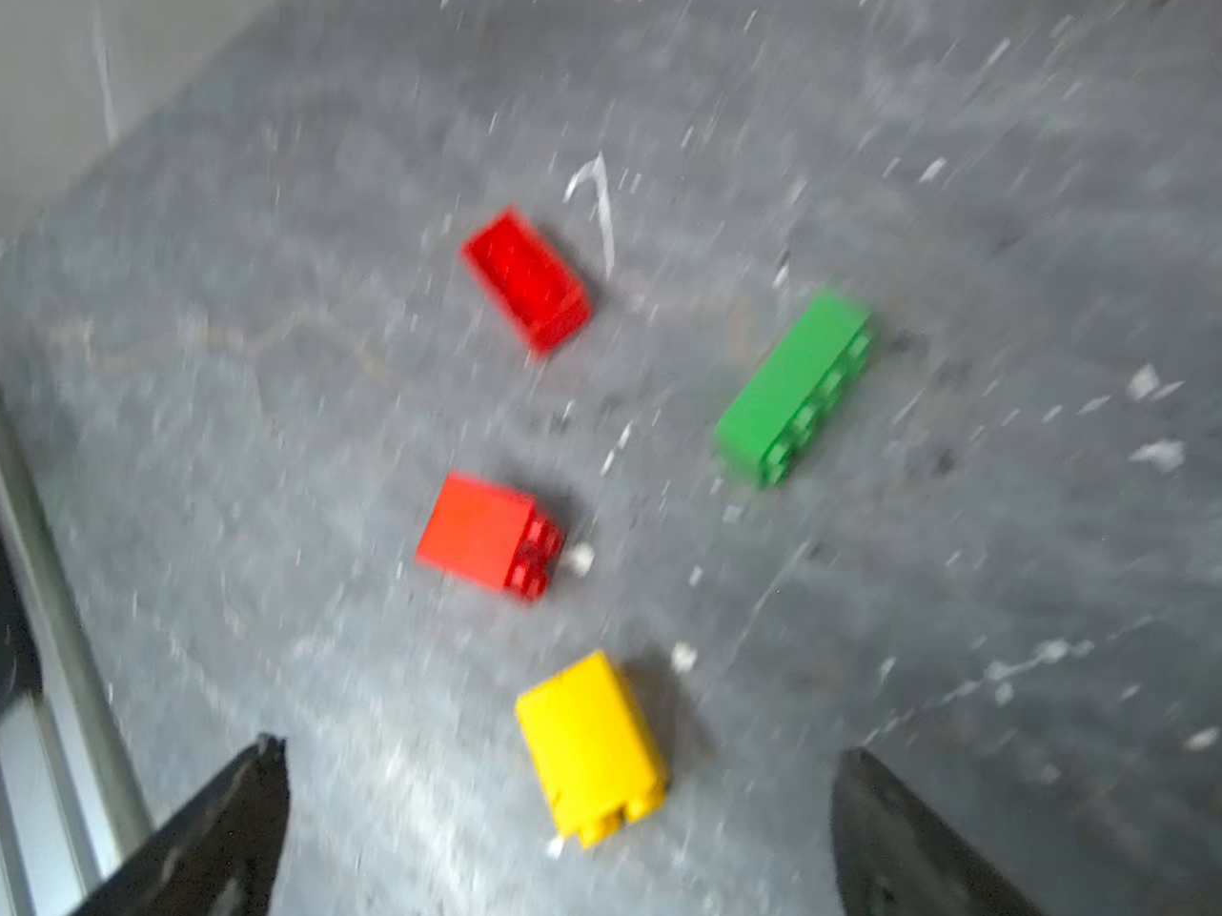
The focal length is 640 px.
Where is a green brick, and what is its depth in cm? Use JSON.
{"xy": [773, 420], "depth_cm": 22.1}
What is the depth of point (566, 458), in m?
0.273
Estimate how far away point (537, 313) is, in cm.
28.6
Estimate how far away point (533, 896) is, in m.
0.211
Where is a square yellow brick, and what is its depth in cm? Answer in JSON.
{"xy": [601, 770], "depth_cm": 19.2}
